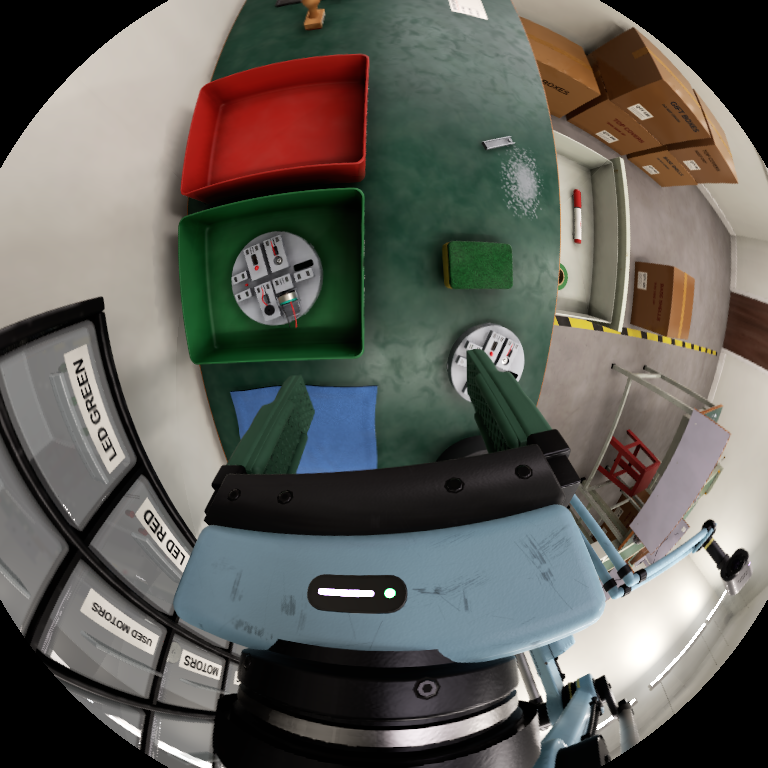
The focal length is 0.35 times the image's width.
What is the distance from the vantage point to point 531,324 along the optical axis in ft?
1.24

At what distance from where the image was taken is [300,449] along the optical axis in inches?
5.07

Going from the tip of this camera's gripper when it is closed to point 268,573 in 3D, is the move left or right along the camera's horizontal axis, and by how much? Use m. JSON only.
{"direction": "left", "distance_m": 0.025}

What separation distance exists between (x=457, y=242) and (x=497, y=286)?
3.20 inches

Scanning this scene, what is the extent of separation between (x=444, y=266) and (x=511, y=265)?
0.10 metres

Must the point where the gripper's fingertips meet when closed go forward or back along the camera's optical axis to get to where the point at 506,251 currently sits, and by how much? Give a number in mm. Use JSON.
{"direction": "forward", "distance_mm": 149}

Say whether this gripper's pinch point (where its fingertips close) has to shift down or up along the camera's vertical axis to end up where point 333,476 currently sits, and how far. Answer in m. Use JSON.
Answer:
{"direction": "down", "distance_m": 0.025}

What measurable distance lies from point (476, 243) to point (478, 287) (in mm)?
60

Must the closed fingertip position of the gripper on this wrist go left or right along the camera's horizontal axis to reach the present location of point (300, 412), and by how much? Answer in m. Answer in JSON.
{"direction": "left", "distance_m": 0.047}

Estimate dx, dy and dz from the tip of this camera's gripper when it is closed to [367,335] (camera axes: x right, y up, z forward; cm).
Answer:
(-2.4, 6.8, 21.7)

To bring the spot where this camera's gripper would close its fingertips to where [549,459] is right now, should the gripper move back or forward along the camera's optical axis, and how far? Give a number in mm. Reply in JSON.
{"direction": "back", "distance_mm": 85}

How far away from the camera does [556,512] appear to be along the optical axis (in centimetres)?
4.4

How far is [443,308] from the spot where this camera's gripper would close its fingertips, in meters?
0.25

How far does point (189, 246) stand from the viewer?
0.25 metres

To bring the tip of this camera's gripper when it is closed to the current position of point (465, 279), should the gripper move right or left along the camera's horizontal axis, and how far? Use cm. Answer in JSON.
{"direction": "right", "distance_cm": 10.5}

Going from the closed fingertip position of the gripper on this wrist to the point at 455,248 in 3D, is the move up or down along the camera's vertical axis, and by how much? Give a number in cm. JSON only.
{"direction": "up", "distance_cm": 17.2}

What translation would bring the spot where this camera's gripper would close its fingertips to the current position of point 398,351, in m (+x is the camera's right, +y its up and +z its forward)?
(0.020, 0.047, 0.229)

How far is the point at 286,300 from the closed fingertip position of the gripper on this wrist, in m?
0.22

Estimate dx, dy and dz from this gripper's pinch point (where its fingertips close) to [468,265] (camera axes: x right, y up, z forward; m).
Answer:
(0.109, 0.153, 0.156)

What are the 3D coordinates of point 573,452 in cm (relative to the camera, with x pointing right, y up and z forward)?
(136.6, -49.4, 153.0)
